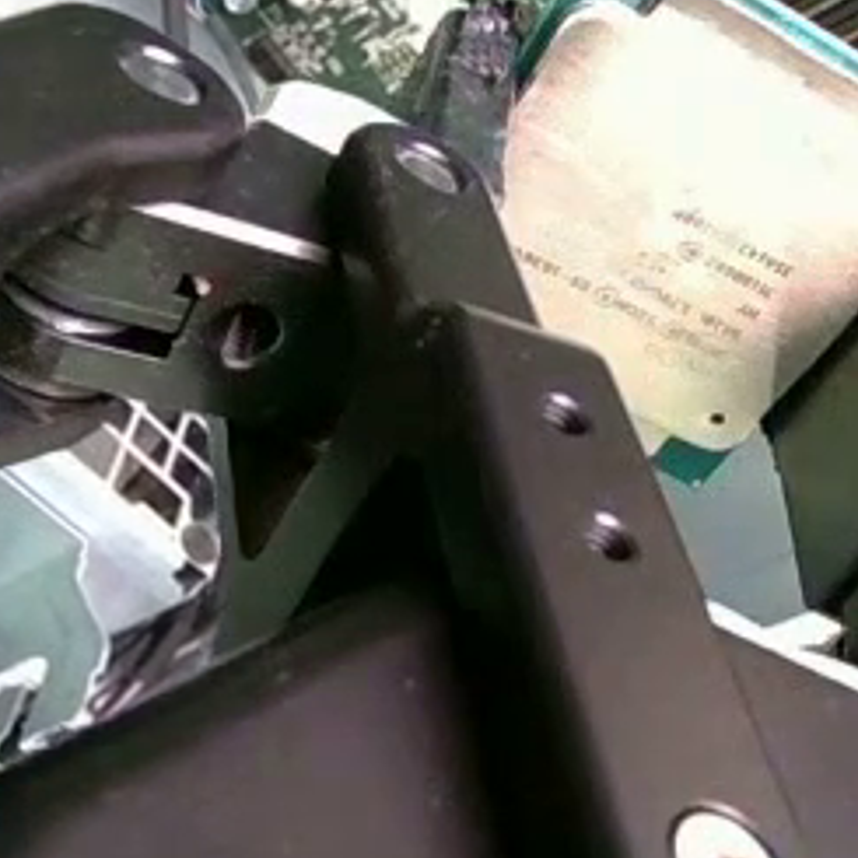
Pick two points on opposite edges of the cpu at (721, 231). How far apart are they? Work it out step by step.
Physical size ≈ 4.3 cm
Edges: (520, 100), (851, 316)
Size in pixels = sqrt((851 - 520)^2 + (316 - 100)^2) = 395 px
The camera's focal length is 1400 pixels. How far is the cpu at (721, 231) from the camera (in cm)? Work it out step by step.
Depth = focal length * physical size / size in pixels = 1400 * 4.3 / 395 = 15.2 cm
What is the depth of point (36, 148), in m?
0.095
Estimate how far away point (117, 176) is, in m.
0.102
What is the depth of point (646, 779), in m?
0.071
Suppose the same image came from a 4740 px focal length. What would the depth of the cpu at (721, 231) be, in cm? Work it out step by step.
Depth = focal length * physical size / size in pixels = 4740 * 4.3 / 395 = 51.6 cm
